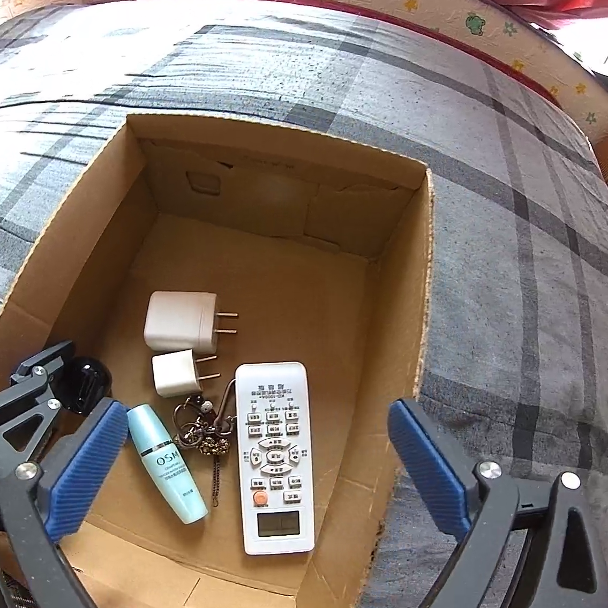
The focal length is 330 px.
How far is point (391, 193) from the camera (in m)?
0.201
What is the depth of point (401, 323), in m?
0.171
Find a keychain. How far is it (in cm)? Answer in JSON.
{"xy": [201, 427], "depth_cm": 21.3}
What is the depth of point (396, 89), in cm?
42.2
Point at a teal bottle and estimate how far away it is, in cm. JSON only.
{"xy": [166, 462], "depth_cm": 18.9}
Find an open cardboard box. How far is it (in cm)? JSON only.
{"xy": [420, 284], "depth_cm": 15.3}
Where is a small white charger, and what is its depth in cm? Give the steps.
Position in the image: (174, 374)
Edges: (181, 351), (189, 393)
Size in pixels = √((189 − 181)² + (393 − 351)²) = 43 px
True size ≈ 2.9 cm
Depth = focal length × true size ÷ size in pixels = 330 × 2.9 ÷ 43 = 22.3 cm
